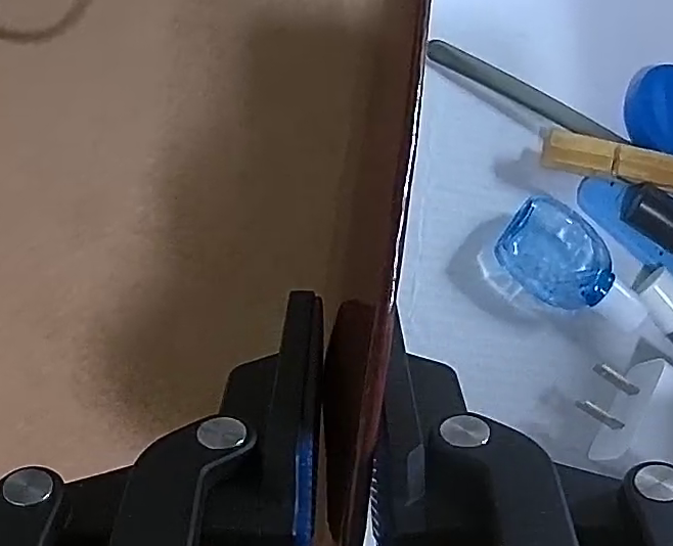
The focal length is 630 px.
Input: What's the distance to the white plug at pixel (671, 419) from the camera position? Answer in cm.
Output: 16.7 cm.
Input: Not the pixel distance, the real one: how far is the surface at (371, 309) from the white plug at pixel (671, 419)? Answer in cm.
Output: 12.7 cm.
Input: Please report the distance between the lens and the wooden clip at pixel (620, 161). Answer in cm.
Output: 19.3 cm.
